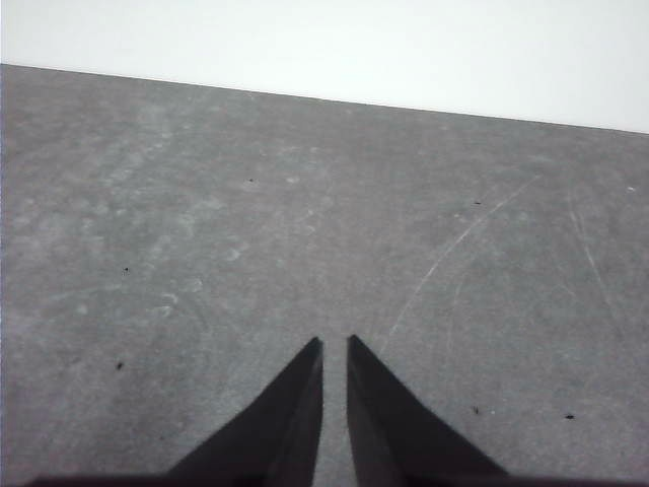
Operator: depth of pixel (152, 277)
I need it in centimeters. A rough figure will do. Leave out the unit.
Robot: 32
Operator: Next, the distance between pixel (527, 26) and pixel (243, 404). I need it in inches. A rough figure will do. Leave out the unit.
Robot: 24
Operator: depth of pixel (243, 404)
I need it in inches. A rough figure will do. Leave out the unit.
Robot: 9
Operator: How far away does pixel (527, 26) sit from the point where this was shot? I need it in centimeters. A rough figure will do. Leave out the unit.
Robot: 62
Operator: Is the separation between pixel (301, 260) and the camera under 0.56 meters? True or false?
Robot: True
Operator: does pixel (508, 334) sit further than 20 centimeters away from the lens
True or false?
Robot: True
